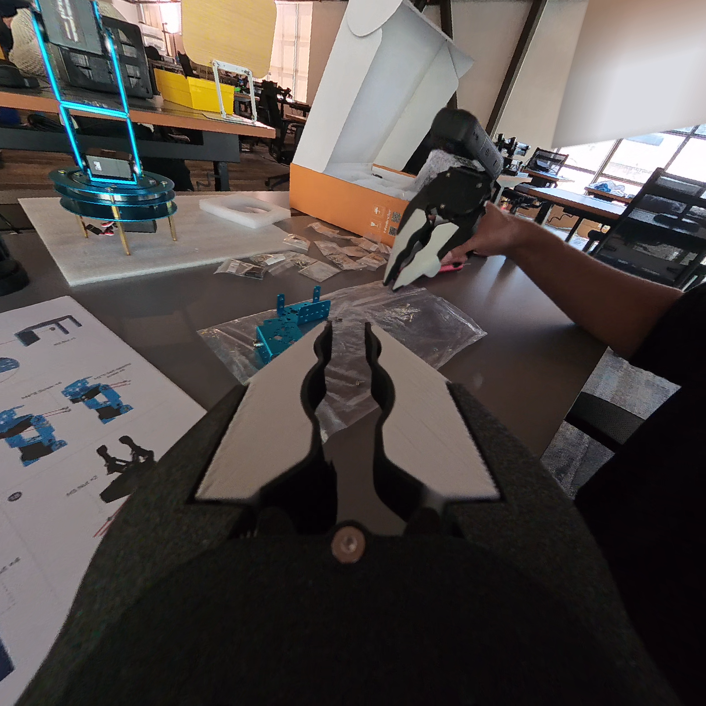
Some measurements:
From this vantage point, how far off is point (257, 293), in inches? around 14.4 inches
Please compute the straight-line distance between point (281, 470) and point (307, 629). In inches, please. around 1.2 inches
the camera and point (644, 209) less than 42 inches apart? no
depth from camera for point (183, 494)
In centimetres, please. around 6.3 centimetres
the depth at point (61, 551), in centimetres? around 14.8 centimetres
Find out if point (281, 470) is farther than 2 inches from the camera yes
